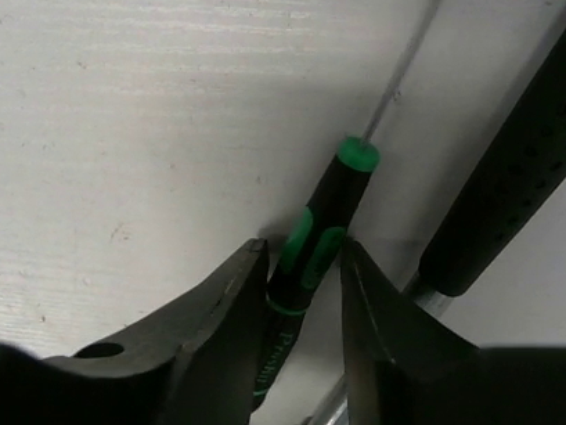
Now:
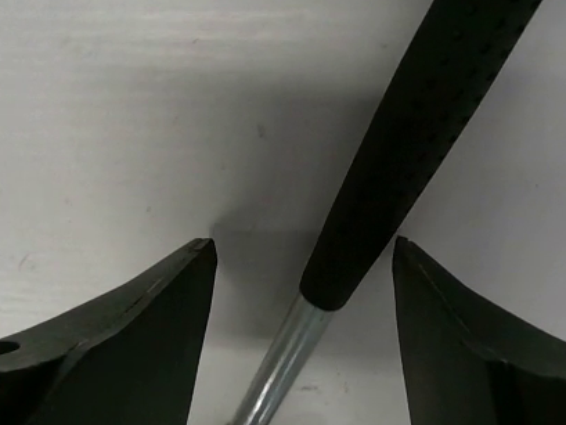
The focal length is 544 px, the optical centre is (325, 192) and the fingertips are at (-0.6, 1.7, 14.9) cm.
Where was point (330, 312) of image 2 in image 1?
[450, 297]
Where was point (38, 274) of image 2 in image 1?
[131, 245]
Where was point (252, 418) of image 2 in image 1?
[341, 412]
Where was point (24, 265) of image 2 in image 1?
[117, 234]
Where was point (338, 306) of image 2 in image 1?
[459, 292]
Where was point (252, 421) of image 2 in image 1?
[340, 415]
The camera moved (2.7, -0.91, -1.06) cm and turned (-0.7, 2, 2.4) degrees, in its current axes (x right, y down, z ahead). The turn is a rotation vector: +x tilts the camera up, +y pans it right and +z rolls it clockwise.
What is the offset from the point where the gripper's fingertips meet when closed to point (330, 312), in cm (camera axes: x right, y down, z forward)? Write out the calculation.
Match in image 1: (450, 297)
Lens distortion: small
With the camera's turn undone = (450, 297) rotated by (0.7, -2, -2.4) degrees = (434, 284)
Parallax in x = 434 - 330 = 104 px
Pixels from centre = 434 - 325 = 109 px
Depth = (focal length * move right - pixels from centre * move ahead) / parallax = (544 * 2.7 - 109 * (-1.06)) / 104 = (1468.8 - (-115.54)) / 104 = 1584.34 / 104 = 15.2 cm
Right of the camera = (x - centre x) * depth / focal length = (330 - 325) * 15.2 / 544 = 0.1 cm
Down from the camera = (y - centre y) * depth / focal length = (312 - 192) * 15.2 / 544 = 3.4 cm
From the fingertips = (right, down, depth) - fingertips = (0.1, 3.4, 15.2) - (-0.6, 1.7, 14.9) = (0.7, 1.7, 0.3) cm
Between the fingers? maybe
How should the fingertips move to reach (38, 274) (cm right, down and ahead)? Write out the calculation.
Match in image 1: (131, 245)
Lens distortion: small
With the camera's turn undone = (131, 245) rotated by (0.7, -2, -2.4) degrees = (112, 248)
Parallax in x = 112 - 38 = 74 px
Pixels from centre = 112 - 325 = -213 px
Depth = (focal length * move right - pixels from centre * move ahead) / parallax = (544 * 2.7 - (-213) * (-1.06)) / 74 = (1468.8 - 225.78) / 74 = 1243.02 / 74 = 16.8 cm
Right of the camera ~ -9.0 cm
Down from the camera ~ 2.6 cm
From the fingertips = (right, down, depth) - fingertips = (-9.0, 2.6, 16.8) - (-0.6, 1.7, 14.9) = (-8.4, 0.9, 1.9) cm
Between the fingers? no
